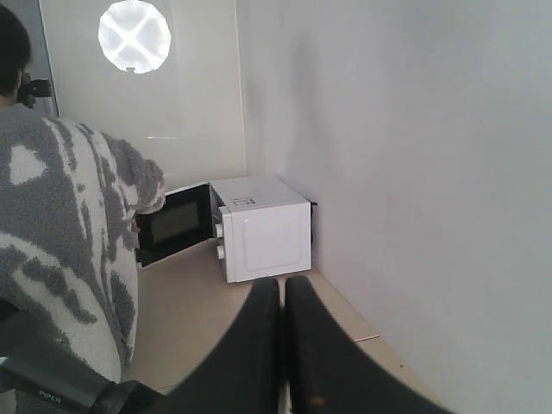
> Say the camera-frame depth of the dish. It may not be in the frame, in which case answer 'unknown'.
unknown
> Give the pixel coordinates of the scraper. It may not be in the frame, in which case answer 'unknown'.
unknown
